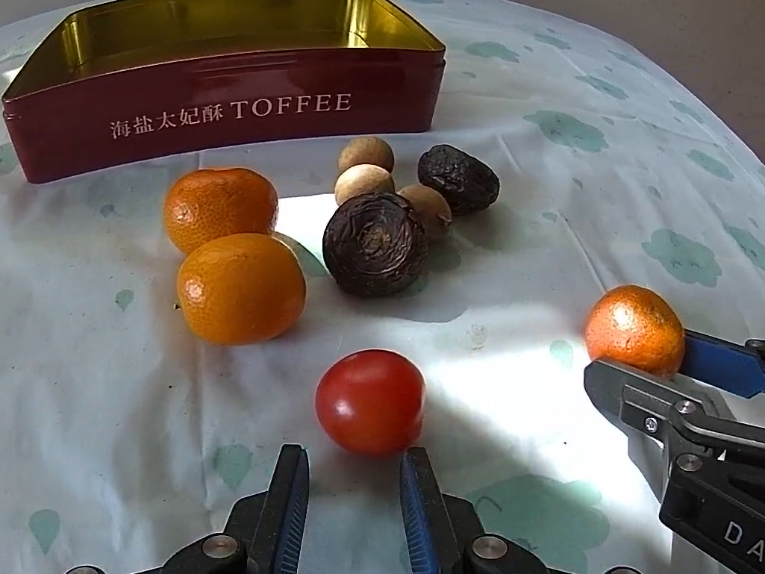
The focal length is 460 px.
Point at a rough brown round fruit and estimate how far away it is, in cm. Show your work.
Position in the image: (363, 179)
Endpoints: (334, 188), (391, 174)
Span in the image = sqrt((391 - 334)**2 + (188 - 174)**2) = 59 px
Real span ~ 2.4 cm
Depth = focal length * real span / span in the image = 460 * 2.4 / 59 = 18.7 cm
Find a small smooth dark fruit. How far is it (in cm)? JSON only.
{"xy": [466, 183], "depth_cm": 18.1}
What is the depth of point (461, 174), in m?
0.18
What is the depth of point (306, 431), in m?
0.14
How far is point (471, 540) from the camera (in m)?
0.08
